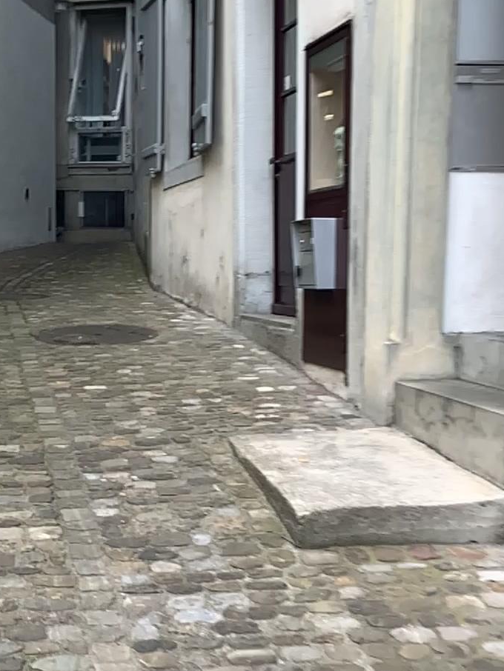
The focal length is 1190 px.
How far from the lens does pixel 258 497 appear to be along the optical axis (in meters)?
3.80

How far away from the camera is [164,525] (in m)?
3.54

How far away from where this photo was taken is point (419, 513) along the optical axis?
352cm

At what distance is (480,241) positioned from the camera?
4711 millimetres

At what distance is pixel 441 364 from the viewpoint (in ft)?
15.2

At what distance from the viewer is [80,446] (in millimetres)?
4307

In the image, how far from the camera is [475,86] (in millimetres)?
4707
